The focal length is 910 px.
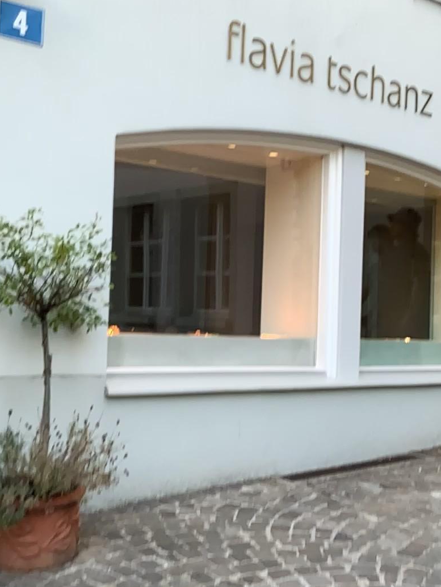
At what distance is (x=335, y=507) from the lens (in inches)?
165

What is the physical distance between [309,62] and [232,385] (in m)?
1.80

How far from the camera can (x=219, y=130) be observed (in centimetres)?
454

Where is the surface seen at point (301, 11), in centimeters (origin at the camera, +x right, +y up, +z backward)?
(44, 154, -493)

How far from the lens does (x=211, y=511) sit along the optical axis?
4.15m

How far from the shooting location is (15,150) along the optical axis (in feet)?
12.8

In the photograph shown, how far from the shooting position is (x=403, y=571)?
343 centimetres

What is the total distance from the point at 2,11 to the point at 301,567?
102 inches

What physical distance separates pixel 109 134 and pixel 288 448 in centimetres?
190

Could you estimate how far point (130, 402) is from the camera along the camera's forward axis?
4287 millimetres

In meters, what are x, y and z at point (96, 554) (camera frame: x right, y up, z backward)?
(-0.48, -1.02, -3.60)

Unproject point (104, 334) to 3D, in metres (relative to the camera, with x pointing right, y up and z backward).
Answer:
(-0.50, -0.18, -4.03)

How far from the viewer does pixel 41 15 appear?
13.1ft

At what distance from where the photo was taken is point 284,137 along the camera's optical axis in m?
4.76

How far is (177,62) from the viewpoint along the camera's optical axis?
4432 millimetres
